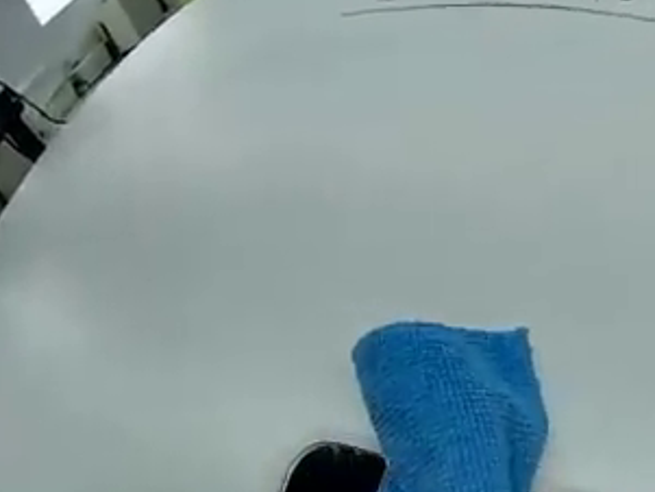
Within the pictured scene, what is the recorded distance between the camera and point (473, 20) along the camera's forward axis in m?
0.299

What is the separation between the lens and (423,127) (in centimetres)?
23.6

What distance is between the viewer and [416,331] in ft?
0.402

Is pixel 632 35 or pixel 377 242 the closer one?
pixel 377 242

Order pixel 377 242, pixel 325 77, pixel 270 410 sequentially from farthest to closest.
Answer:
1. pixel 325 77
2. pixel 377 242
3. pixel 270 410

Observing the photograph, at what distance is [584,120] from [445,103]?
7.6 cm

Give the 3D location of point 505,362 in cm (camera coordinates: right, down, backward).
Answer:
(4.8, 3.1, -11.4)

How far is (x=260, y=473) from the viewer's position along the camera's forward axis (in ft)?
0.517

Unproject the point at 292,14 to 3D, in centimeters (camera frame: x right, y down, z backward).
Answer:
(-4.9, -23.5, -42.4)

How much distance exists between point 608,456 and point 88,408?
9.86 inches

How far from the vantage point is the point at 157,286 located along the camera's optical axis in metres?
0.246

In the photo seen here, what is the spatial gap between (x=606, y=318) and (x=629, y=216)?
0.051 metres

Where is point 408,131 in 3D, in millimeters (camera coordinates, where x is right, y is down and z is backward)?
(40, -62, -237)

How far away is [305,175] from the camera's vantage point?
0.807ft

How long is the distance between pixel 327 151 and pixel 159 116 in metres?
0.221

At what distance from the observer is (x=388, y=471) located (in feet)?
0.389

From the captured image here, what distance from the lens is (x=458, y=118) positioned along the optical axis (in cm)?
23.0

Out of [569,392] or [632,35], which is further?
[632,35]

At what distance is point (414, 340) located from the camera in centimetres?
12.1

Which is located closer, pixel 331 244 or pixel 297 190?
pixel 331 244

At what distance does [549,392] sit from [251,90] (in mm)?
300

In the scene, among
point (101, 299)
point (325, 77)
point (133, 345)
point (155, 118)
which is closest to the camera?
point (133, 345)

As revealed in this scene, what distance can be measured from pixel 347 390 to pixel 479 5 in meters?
0.305
